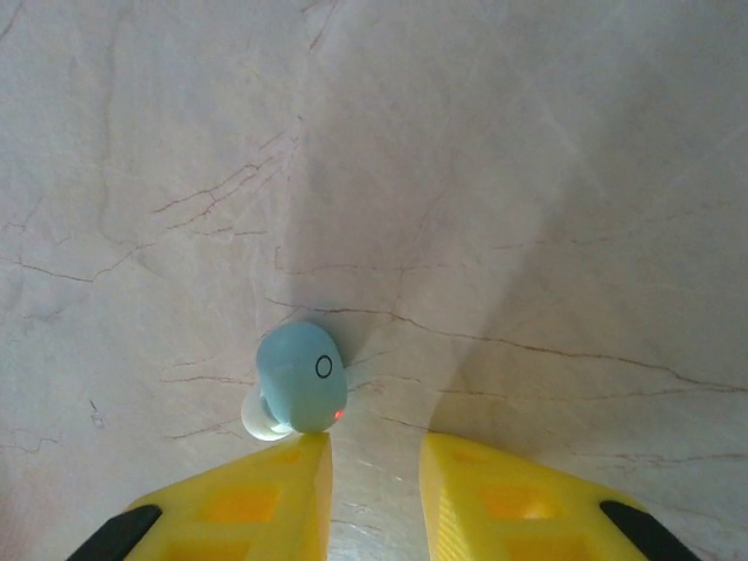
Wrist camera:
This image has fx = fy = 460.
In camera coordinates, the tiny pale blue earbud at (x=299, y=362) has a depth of 8.3 centimetres.
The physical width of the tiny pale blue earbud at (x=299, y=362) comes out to 1.6 centimetres.
